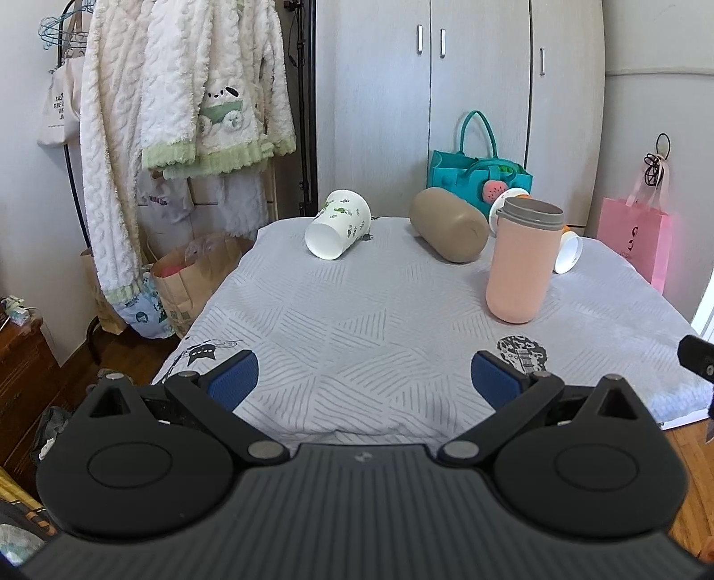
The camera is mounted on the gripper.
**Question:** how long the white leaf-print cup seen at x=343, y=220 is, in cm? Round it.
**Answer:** approximately 10cm

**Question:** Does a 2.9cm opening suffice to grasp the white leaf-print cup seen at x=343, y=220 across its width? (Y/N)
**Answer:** N

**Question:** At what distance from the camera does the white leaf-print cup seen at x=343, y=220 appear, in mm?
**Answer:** approximately 395mm

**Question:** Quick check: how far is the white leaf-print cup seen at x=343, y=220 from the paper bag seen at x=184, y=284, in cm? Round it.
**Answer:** approximately 72cm

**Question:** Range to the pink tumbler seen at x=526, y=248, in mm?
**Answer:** approximately 257mm

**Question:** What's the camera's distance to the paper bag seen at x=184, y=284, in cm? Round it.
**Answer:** approximately 90cm

